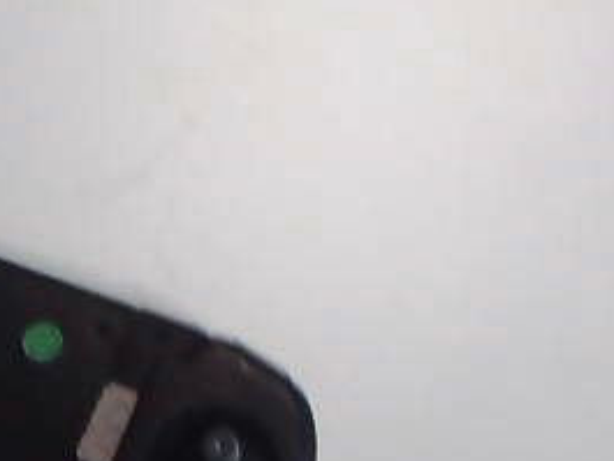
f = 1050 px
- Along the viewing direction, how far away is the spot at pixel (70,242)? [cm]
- Depth: 29.4 cm.
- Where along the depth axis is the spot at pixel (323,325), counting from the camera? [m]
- Roughly 0.288 m.
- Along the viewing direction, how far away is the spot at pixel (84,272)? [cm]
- It's about 29.1 cm away.
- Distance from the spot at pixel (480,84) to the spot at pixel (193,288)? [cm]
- About 10.3 cm, straight-line.
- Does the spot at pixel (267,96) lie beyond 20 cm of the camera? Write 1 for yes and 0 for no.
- 1
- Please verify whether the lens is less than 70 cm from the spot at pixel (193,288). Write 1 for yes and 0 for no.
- 1
